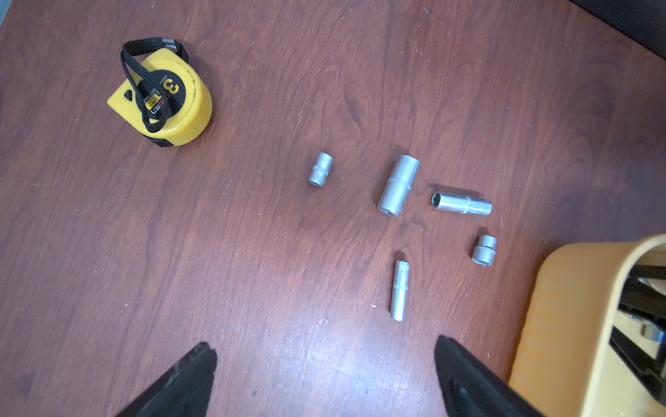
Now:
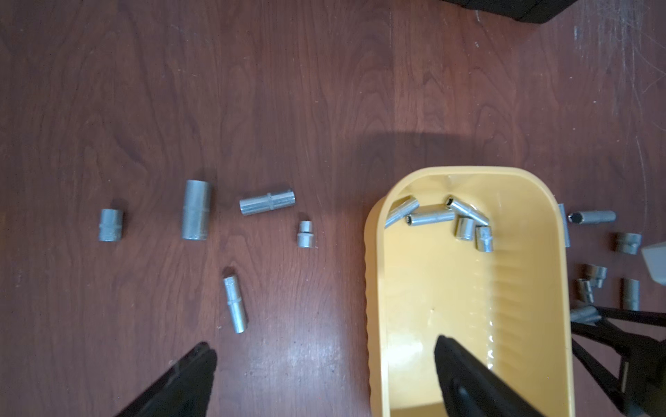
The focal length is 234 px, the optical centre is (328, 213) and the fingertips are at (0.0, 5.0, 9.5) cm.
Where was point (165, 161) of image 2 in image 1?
[379, 130]
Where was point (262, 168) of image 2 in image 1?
[460, 169]
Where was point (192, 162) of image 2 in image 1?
[401, 139]
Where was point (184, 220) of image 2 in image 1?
[389, 191]
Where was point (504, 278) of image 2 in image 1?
out of view
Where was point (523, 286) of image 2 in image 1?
out of view
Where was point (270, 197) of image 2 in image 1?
[469, 201]
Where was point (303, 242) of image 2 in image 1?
[483, 256]
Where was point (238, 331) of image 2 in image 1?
[395, 318]
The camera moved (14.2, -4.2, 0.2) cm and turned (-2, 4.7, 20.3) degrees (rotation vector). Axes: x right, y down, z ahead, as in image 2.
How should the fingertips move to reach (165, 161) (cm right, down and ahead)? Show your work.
Same point in image 1: (379, 130)
Lens distortion: small
Without the rotation = (379, 130) rotated by (2, -4.7, -20.3) degrees = (327, 112)
Parallax in x = 327 - 165 = 162 px
Pixels from centre = 327 - 328 = -1 px
Depth = (focal length * move right - pixels from centre * move ahead) / parallax = (234 * 14.2 - (-1) * 0.2) / 162 = (3322.8 - (-0.2)) / 162 = 3323 / 162 = 20.5 cm
Right of the camera ≈ -14.3 cm
Down from the camera ≈ -4.3 cm
Offset = (right, down, depth) - fingertips = (-14.3, -4.3, 20.5) - (0.0, 5.0, 9.5) = (-14.3, -9.3, 11.0) cm
Between the fingers? no
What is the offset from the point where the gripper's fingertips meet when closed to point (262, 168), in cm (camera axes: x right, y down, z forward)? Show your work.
Same point in image 1: (460, 169)
Lens distortion: small
Without the rotation = (460, 169) rotated by (2, -4.7, -20.3) degrees = (414, 124)
Parallax in x = 414 - 262 = 152 px
Pixels from centre = 414 - 328 = 86 px
Depth = (focal length * move right - pixels from centre * move ahead) / parallax = (234 * 14.2 - 86 * 0.2) / 152 = (3322.8 - 17.2) / 152 = 3305.6 / 152 = 21.7 cm
Right of the camera ≈ -6.1 cm
Down from the camera ≈ -3.9 cm
Offset = (right, down, depth) - fingertips = (-6.1, -3.9, 21.7) - (0.0, 5.0, 9.5) = (-6.1, -8.9, 12.2) cm
Between the fingers? no
